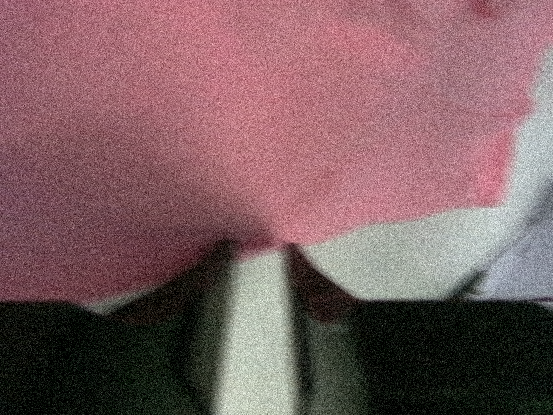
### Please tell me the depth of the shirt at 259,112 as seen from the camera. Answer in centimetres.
12.1 cm

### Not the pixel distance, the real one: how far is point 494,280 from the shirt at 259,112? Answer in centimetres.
75.8 cm

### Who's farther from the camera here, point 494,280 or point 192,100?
Point 494,280

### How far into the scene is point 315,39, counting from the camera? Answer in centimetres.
12.3 cm

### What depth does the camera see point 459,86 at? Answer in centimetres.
20.4 cm

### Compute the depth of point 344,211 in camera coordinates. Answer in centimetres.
18.7 cm

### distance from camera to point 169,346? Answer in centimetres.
6.4 cm

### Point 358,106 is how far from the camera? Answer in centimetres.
15.1 cm

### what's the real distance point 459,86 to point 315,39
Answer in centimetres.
12.8 cm

